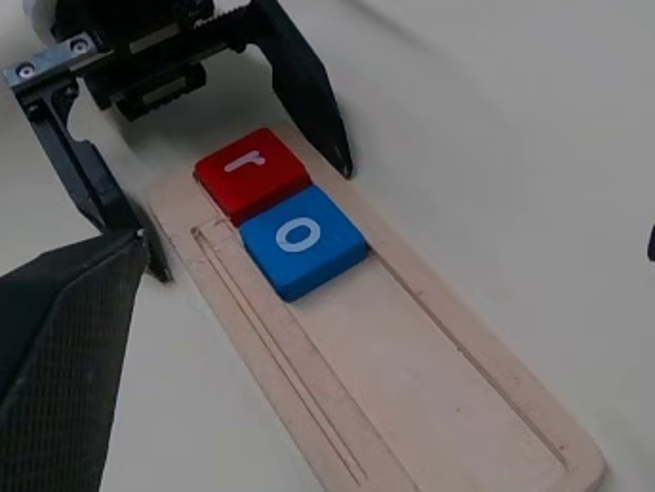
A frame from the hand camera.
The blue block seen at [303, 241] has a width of 3 cm.
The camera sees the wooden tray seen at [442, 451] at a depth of 19 cm.
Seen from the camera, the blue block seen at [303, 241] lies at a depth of 24 cm.
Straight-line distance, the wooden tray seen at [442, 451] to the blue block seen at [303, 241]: 8 cm.
